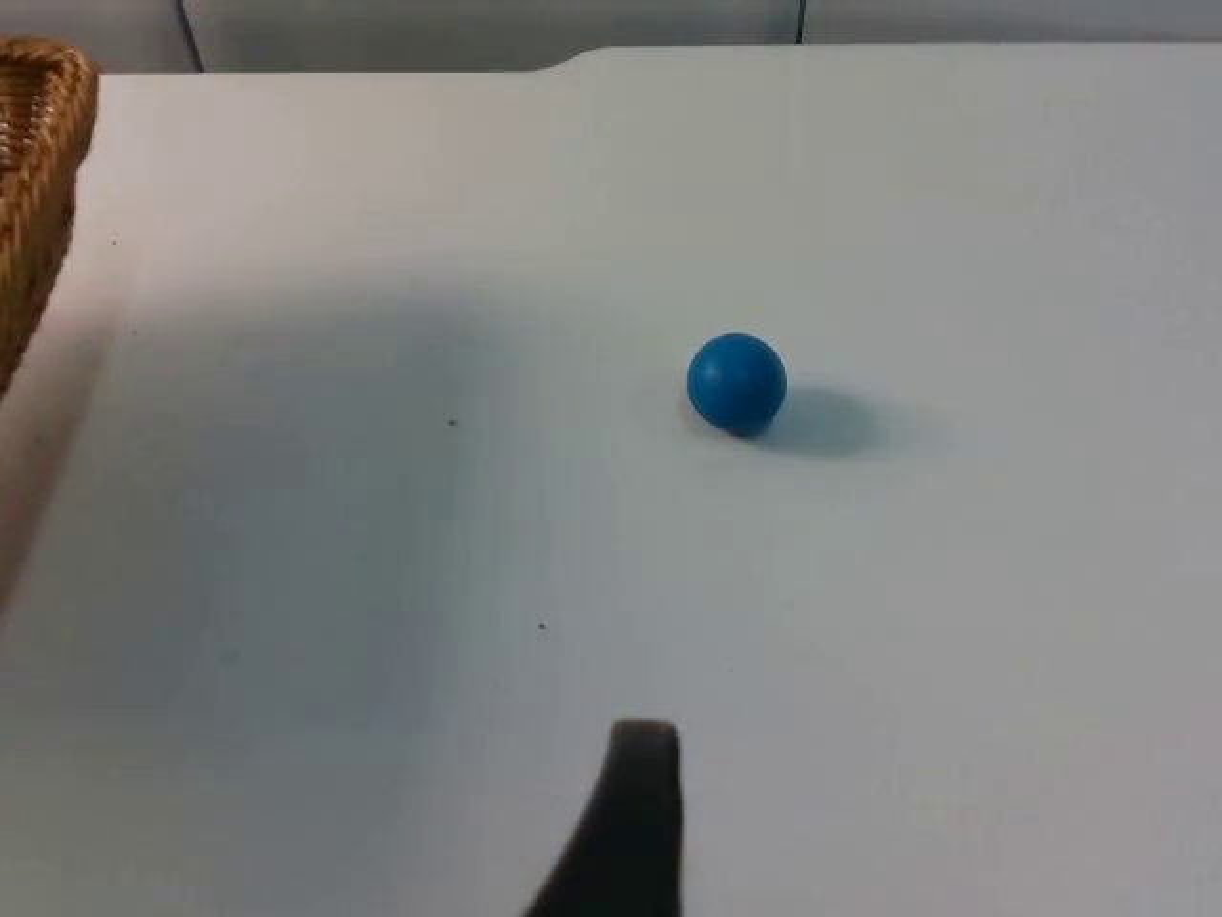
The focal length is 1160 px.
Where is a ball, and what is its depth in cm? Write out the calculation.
Location: (739, 383)
Endpoints: (691, 360), (782, 405)
Span in pixels = √((782 − 691)² + (405 − 360)²) = 102 px
Real span ≈ 4.4 cm
Distance from the camera = focal length × real span ÷ span in pixels = 1160 × 4.4 ÷ 102 = 50.0 cm
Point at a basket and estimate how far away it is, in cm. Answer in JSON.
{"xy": [37, 191], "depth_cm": 44.1}
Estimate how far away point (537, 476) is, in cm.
51.5
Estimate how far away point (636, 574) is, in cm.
47.9
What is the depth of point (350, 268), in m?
0.61
